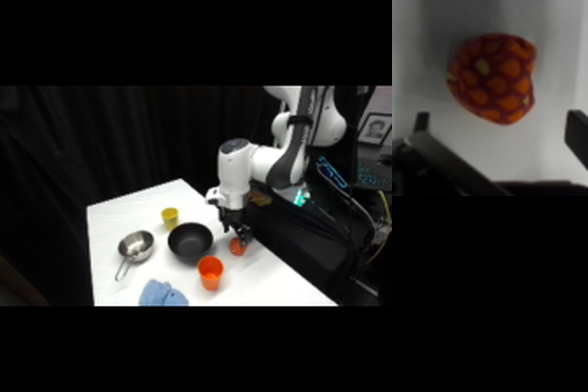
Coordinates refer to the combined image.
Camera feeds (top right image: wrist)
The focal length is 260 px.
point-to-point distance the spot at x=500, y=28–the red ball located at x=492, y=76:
6.1 cm
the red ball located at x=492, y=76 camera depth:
16.3 cm
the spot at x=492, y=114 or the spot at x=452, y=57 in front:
the spot at x=492, y=114
